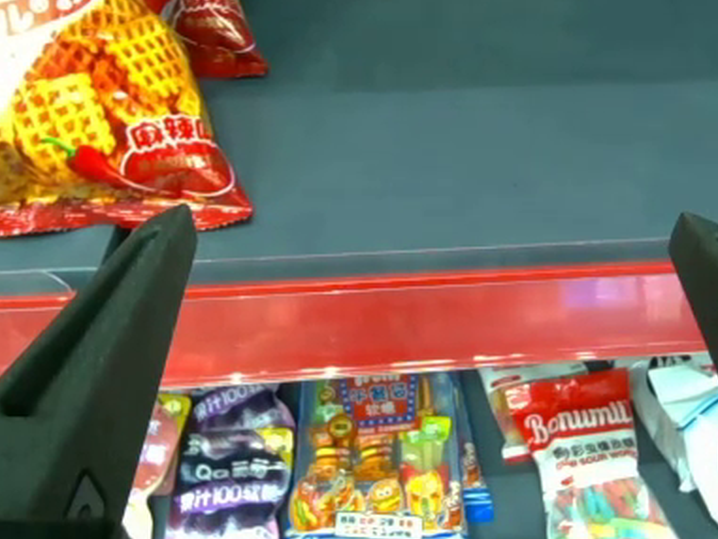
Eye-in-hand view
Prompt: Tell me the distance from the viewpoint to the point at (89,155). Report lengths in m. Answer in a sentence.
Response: The z-distance from the camera to the point at (89,155) is 0.244 meters.

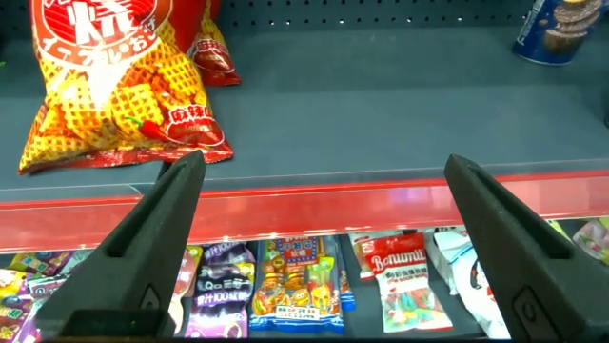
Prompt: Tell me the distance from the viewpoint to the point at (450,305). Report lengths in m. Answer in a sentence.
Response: The z-distance from the camera to the point at (450,305) is 0.531 meters.

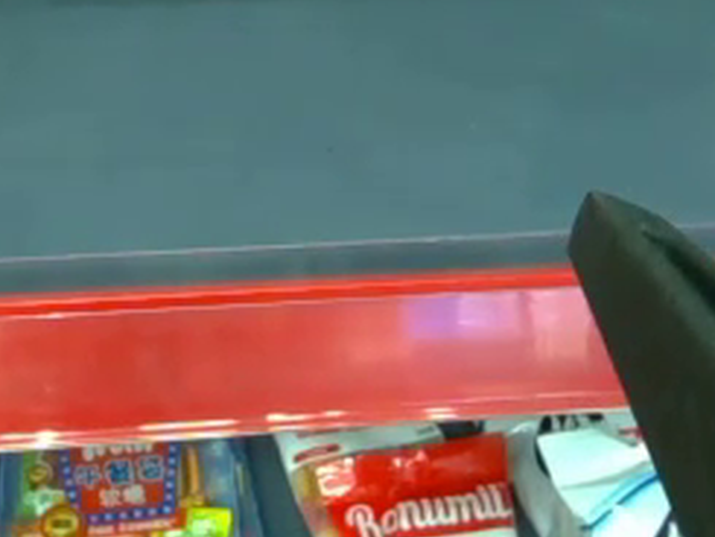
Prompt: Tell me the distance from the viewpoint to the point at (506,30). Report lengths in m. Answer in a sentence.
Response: The z-distance from the camera to the point at (506,30) is 0.340 meters.

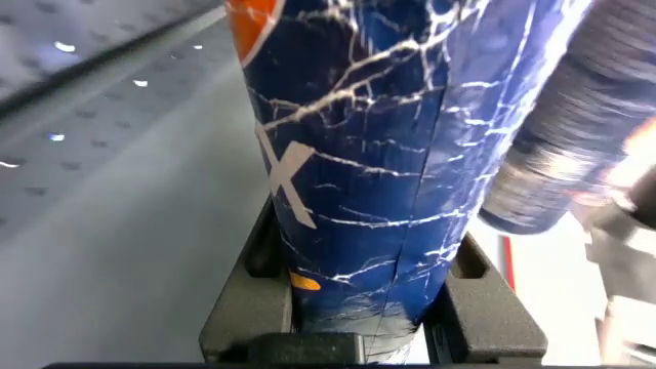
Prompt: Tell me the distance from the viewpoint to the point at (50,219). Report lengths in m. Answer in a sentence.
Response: The z-distance from the camera to the point at (50,219) is 0.217 meters.

